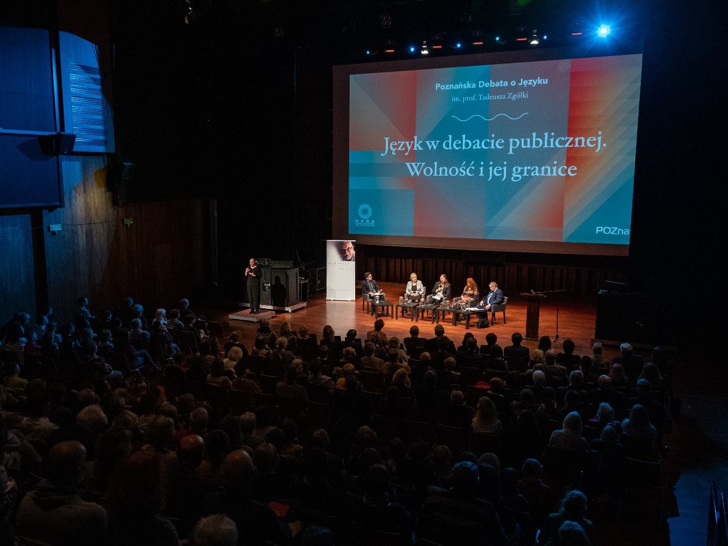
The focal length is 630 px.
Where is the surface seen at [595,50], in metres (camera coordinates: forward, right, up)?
(13.11, 4.74, 4.56)

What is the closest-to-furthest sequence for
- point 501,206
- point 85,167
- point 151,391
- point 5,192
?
point 151,391, point 5,192, point 85,167, point 501,206

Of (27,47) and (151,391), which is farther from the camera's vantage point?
(27,47)

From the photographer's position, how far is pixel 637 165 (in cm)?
1125

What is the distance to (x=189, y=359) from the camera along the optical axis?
873 cm

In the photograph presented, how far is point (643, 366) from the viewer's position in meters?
8.03

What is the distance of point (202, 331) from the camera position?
10288 millimetres

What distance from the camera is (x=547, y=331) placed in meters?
12.2

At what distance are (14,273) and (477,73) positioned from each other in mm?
10141

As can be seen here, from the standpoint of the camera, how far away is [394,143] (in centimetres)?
1488

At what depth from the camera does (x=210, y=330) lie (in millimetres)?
10148

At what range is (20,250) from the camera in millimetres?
10795

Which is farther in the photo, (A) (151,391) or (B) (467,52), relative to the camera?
(B) (467,52)

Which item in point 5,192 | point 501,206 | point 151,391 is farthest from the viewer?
point 501,206

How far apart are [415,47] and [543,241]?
511cm

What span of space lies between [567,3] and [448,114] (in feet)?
11.1

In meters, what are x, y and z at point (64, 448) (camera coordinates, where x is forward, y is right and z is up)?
(2.56, -1.25, -0.73)

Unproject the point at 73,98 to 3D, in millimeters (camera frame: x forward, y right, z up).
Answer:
(11445, -5421, 3242)

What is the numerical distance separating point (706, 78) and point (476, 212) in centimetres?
517

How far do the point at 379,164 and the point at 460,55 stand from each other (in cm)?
302

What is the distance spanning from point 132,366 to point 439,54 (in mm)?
10247

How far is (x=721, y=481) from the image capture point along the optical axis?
642cm

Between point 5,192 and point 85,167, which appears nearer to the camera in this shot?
point 5,192
